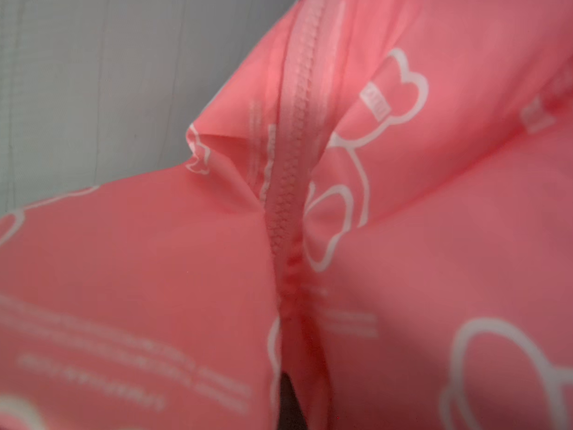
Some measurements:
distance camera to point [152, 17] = 39.5cm
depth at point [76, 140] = 41.0cm
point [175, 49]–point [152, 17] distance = 4.5cm
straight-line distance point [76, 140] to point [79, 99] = 5.4cm
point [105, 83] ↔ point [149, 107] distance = 6.4cm
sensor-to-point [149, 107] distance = 43.9cm
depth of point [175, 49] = 42.7cm
